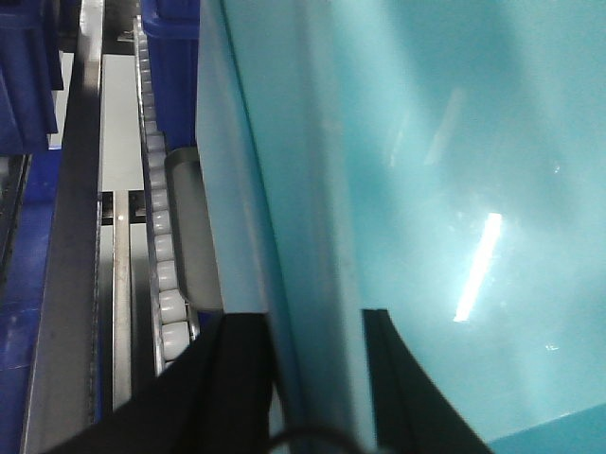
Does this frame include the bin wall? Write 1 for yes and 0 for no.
1
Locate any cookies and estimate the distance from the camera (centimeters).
not visible
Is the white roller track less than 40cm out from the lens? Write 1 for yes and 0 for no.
0
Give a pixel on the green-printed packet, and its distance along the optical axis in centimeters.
not visible
